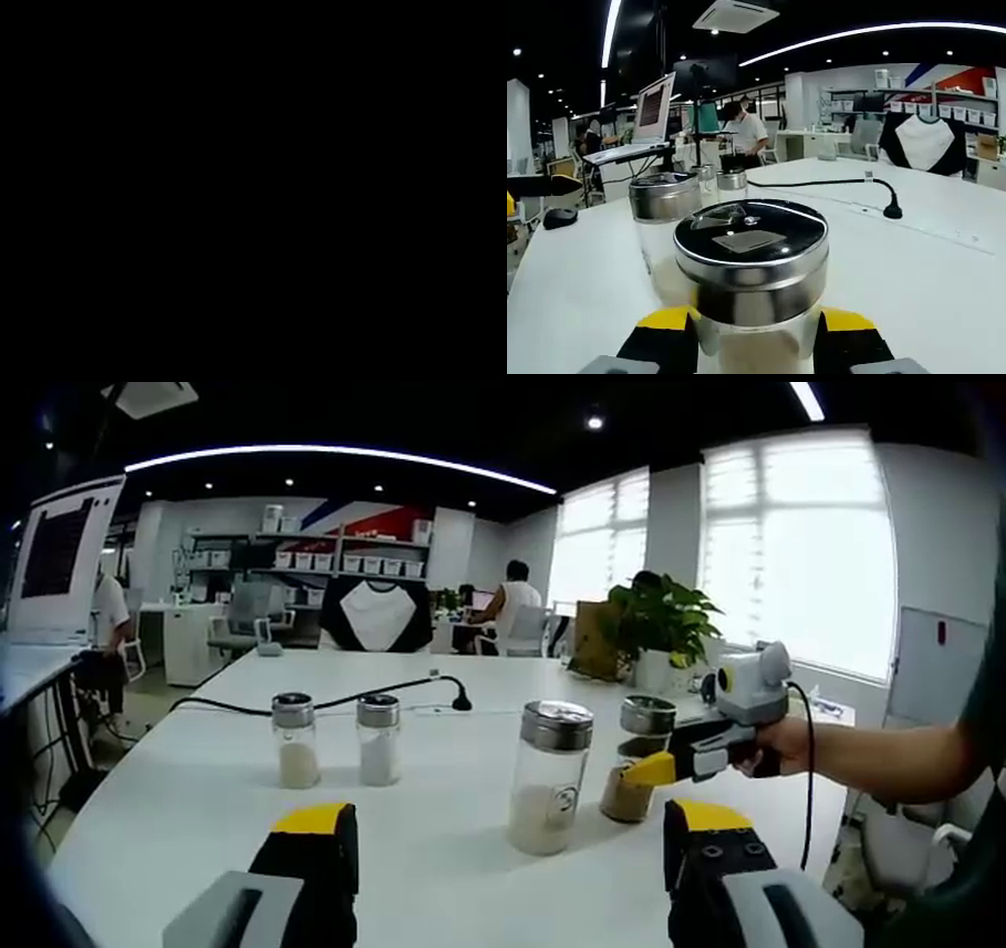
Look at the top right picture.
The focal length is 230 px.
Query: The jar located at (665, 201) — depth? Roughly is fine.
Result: approximately 14 cm
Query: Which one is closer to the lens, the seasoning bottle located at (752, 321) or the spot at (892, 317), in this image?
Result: the seasoning bottle located at (752, 321)
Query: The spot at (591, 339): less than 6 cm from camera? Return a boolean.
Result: false
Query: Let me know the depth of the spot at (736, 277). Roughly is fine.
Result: approximately 6 cm
